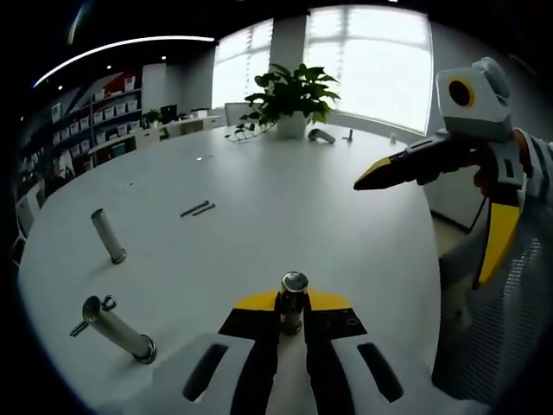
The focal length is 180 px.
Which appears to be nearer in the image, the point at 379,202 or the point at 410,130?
the point at 379,202

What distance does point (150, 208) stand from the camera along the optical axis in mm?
237

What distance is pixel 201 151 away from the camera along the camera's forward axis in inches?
20.79

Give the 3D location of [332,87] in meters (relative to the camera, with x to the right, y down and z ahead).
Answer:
(0.583, -1.634, 1.981)

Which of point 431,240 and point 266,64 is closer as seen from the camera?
point 431,240

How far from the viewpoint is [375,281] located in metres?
0.159

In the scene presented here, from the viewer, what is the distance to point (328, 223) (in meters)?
0.241

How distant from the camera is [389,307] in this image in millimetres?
132

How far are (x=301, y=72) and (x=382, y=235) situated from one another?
75.9 cm

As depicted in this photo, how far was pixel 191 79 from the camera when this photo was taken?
3550 mm

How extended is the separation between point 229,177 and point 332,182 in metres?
0.208

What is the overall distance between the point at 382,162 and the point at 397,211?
16.2cm

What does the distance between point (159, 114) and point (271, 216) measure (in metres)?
3.371

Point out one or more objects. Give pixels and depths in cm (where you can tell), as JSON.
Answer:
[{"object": "fitted pin", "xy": [119, 328]}, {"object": "cotter pin", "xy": [106, 303]}, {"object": "potted plant", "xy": [289, 91], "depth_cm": 65.6}, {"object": "held pin", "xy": [294, 293], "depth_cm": 8.5}]

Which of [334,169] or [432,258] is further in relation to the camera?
[334,169]

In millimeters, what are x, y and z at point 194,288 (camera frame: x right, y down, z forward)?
(-85, 71, 139)

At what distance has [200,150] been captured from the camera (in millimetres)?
541

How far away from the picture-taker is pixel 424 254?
190mm
